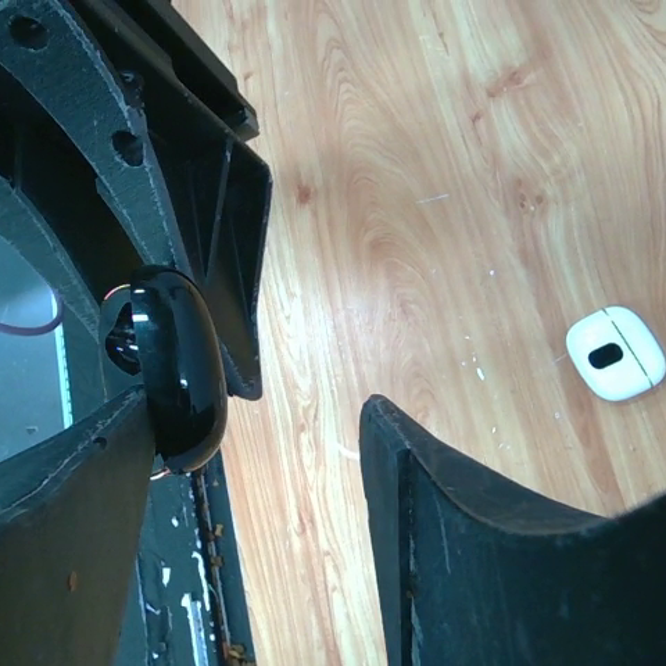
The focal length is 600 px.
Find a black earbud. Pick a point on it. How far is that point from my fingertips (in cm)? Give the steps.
Where the fingertips would meet: pixel (256, 401), depth ≈ 14.9 cm
Black earbud: pixel (161, 343), depth ≈ 14.4 cm
Forward = object depth − fingertip depth = 14.4 − 14.9 = -0.5 cm
Right of the fingertips ≈ -2.3 cm
Down from the fingertips ≈ -1.5 cm
Straight-line distance = √(forward² + right² + down²) = √((-0.5)² + (-2.3)² + (-1.5)²) = 2.8 cm
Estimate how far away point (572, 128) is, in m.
0.403
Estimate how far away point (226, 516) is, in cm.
48.5
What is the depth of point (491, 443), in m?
0.397
